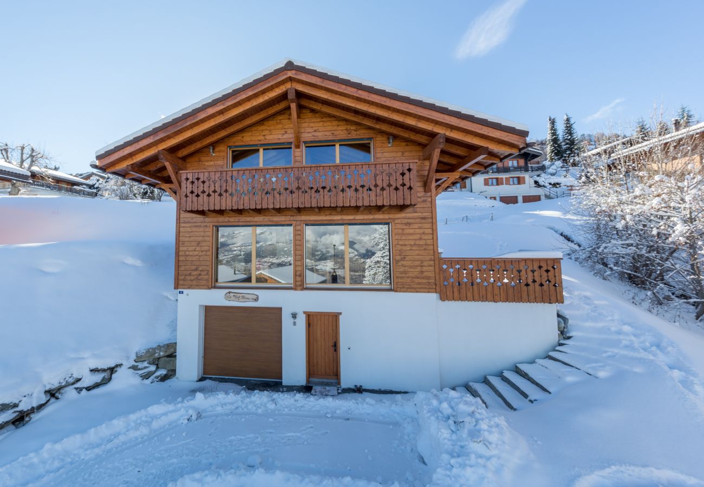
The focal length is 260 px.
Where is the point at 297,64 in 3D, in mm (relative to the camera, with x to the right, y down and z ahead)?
(-1631, -5311, 7758)

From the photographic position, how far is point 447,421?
209 inches

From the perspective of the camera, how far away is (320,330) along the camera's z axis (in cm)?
803

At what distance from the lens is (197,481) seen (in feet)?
14.3

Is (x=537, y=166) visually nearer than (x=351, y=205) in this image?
No

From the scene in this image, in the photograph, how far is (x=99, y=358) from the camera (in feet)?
23.7

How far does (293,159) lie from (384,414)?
25.6 feet

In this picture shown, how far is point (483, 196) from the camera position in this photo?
39.9 meters

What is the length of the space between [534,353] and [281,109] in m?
10.6

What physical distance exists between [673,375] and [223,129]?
1289 cm

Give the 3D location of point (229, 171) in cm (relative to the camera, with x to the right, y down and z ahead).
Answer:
(-368, -218, 789)

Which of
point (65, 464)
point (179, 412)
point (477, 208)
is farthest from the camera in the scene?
point (477, 208)

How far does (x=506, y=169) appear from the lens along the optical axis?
1646 inches

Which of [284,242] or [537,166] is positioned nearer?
[284,242]

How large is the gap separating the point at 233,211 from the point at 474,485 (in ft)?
27.5

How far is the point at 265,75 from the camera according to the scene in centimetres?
777

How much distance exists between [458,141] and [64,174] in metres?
52.5

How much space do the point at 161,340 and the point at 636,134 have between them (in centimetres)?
2109

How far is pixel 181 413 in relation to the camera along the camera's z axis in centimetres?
641

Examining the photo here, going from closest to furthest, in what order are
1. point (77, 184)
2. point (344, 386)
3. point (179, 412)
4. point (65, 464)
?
point (65, 464) < point (179, 412) < point (344, 386) < point (77, 184)

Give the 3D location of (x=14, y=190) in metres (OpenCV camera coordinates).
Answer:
(-31.06, -4.91, 24.05)

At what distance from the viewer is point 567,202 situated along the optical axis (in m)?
21.6

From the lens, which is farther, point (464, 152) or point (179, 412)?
point (464, 152)
